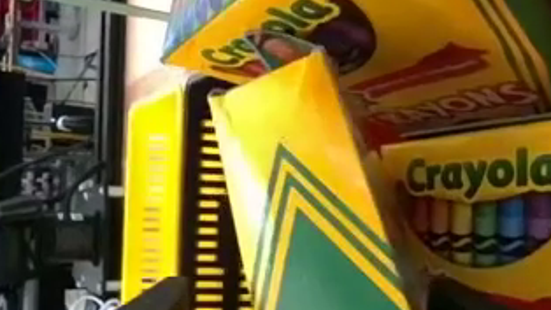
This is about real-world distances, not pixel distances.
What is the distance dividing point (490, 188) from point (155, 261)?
0.287 m

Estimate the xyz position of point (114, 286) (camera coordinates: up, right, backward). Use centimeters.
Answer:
(-14.7, -17.9, -62.5)

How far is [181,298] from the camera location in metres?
0.095

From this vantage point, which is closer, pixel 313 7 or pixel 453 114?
pixel 313 7

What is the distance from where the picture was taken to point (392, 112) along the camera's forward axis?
15.6 centimetres

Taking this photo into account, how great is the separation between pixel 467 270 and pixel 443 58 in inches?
2.18

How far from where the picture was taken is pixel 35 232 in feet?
2.058

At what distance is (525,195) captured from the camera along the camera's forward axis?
0.134 meters

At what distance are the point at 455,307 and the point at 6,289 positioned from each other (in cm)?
114.9

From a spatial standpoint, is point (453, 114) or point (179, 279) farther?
point (453, 114)

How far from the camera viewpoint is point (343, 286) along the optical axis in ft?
0.297

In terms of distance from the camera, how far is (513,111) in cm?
14.6

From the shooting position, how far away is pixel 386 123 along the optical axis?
163 mm

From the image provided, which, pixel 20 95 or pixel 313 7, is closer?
pixel 313 7

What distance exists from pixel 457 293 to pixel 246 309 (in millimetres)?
212

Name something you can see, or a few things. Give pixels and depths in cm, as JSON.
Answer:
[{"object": "green-and-yellow crayon box", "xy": [334, 288], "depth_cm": 9.1}]

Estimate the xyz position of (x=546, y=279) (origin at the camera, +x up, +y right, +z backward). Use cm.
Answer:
(-2.8, 6.0, -12.7)

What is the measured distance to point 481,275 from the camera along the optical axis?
142 millimetres
